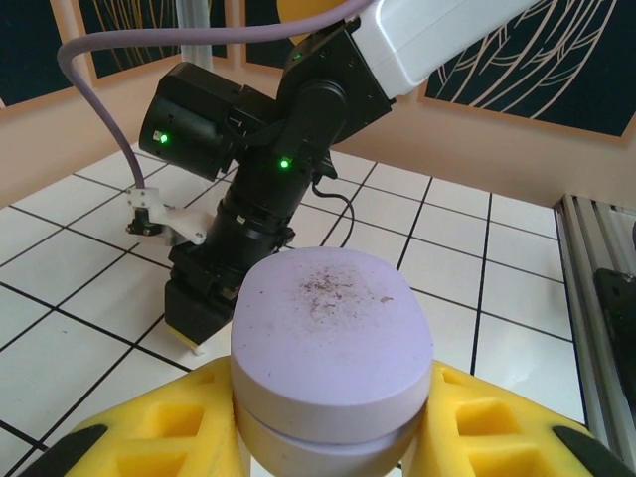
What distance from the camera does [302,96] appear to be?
23.3 cm

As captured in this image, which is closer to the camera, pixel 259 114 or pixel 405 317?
pixel 405 317

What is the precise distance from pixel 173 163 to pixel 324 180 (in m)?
0.378

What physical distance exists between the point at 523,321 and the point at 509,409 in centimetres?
41.8

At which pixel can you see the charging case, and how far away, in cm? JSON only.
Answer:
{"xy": [333, 348], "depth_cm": 6.9}

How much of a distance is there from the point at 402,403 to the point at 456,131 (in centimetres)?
70.1

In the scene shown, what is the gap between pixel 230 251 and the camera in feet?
1.005

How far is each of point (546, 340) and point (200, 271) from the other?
0.360 meters

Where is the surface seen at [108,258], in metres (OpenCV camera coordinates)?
(-0.240, 0.021, 0.453)

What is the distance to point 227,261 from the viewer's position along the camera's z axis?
310mm

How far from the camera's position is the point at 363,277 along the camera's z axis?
88mm

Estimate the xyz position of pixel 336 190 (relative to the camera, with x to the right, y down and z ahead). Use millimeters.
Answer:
(32, -79, 617)

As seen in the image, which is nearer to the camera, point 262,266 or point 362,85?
point 262,266

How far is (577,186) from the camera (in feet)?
2.177

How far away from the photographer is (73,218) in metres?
0.505

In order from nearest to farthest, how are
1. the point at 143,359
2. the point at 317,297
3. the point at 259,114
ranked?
1. the point at 317,297
2. the point at 259,114
3. the point at 143,359

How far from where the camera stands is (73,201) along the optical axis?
53.3cm

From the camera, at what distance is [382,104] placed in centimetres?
24.5
